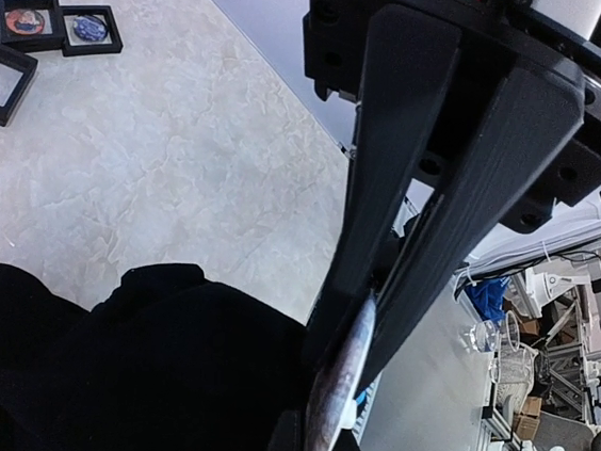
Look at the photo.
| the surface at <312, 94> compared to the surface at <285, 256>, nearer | the surface at <285, 256> |
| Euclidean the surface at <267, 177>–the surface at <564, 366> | 140.6 inches |
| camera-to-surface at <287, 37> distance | 21.6 inches |
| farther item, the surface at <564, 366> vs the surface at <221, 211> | the surface at <564, 366> |
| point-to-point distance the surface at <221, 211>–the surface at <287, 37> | 13.2 inches |
